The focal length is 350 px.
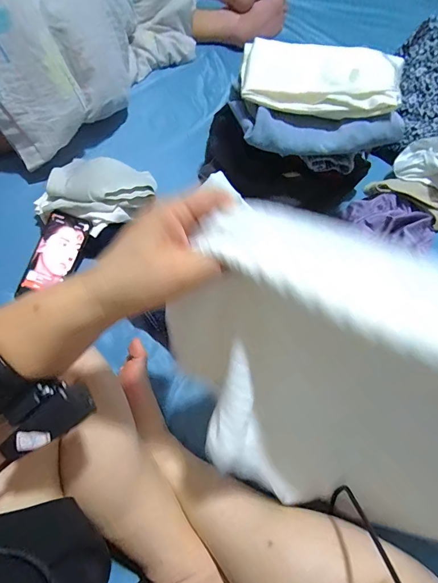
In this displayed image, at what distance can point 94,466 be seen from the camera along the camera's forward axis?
0.363m

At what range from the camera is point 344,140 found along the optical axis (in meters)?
0.534

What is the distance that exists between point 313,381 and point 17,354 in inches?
14.73

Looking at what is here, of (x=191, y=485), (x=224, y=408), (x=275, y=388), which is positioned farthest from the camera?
(x=275, y=388)

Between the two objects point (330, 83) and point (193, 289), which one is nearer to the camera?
point (193, 289)

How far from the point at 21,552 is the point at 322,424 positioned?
35.2cm

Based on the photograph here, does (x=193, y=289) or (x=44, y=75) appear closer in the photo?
(x=193, y=289)

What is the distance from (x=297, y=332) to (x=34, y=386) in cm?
34.5

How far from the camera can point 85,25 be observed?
638 millimetres

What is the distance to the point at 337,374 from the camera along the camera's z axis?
484 mm

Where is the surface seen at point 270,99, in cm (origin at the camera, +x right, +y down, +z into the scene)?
(7.6, -28.3, 52.0)

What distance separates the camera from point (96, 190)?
61.1 cm

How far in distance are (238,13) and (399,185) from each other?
0.652 meters

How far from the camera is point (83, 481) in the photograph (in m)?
0.359

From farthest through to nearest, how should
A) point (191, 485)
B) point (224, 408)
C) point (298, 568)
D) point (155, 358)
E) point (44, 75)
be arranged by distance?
point (44, 75)
point (155, 358)
point (191, 485)
point (298, 568)
point (224, 408)

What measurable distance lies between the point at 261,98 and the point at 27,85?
414 millimetres

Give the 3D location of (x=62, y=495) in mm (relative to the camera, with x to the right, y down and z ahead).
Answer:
(-154, 200, 347)

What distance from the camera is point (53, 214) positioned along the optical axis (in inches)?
24.38

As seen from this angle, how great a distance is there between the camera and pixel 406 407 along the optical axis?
43.7 cm

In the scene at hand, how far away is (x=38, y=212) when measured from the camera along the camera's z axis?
2.069ft

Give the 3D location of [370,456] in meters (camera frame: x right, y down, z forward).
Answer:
(0.184, 0.200, 0.428)

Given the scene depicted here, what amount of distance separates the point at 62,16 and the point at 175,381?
65.2 cm
